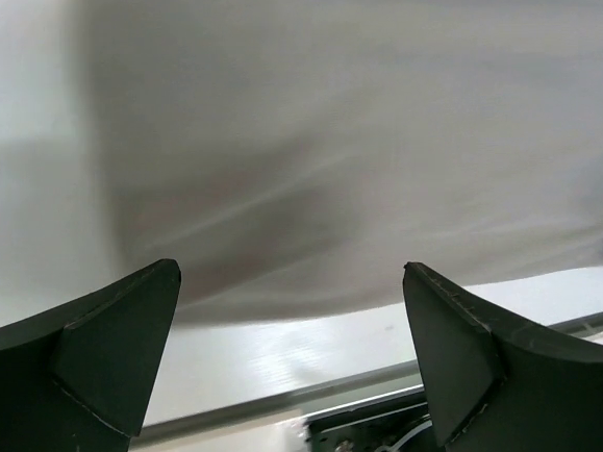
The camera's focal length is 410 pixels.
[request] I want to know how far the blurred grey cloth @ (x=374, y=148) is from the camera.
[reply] 17.2 centimetres.
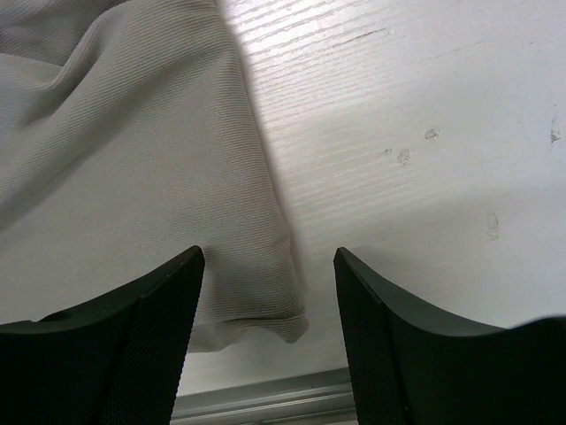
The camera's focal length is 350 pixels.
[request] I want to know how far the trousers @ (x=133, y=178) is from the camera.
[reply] 16.9 centimetres.
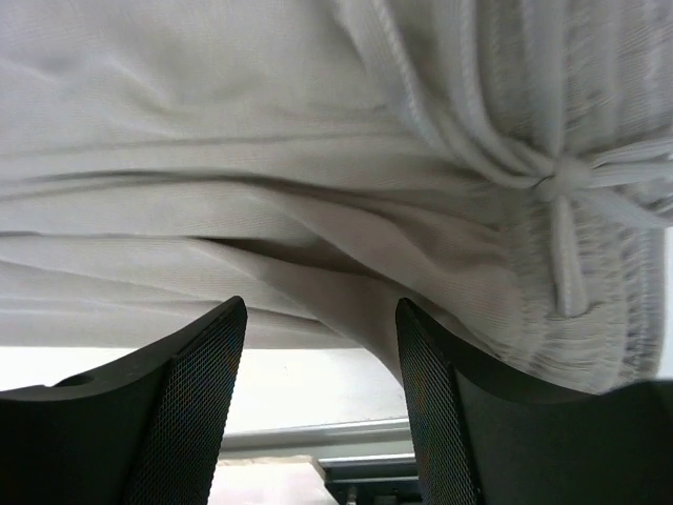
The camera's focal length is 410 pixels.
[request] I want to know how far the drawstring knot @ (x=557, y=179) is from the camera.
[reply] 12.1 centimetres.
